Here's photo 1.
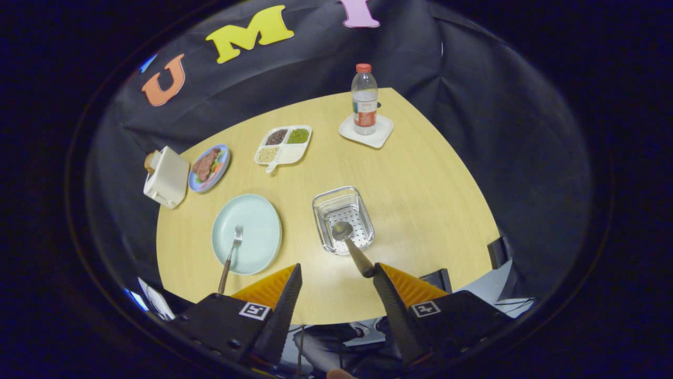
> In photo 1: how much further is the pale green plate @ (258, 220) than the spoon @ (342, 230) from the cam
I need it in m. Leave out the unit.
0.067
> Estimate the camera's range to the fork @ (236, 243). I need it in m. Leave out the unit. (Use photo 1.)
0.319
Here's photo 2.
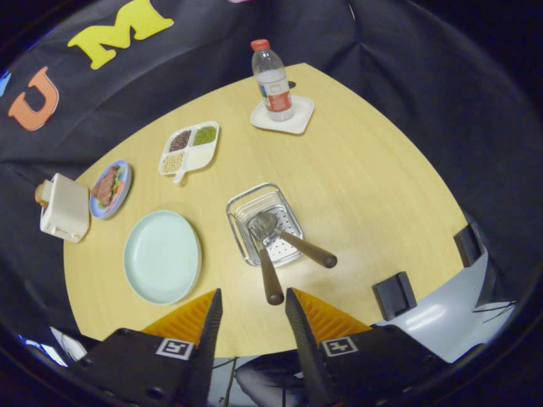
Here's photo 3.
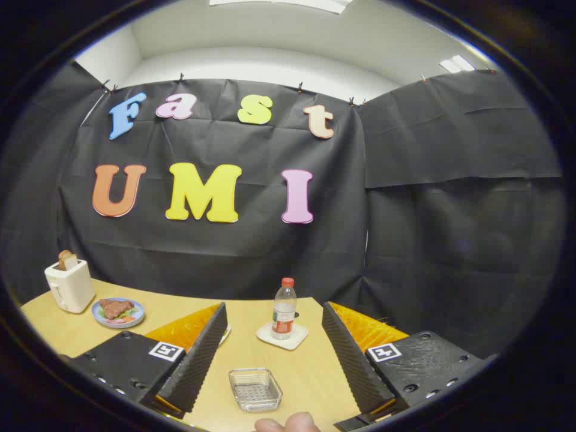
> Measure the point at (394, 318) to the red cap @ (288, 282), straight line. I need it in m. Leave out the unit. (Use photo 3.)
0.806
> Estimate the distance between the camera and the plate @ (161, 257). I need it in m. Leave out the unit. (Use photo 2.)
0.336
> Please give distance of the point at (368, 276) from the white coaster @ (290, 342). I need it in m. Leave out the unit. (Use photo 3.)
0.785
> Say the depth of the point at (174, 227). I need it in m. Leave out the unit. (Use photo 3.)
0.783
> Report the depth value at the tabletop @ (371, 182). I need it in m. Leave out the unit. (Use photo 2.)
0.309
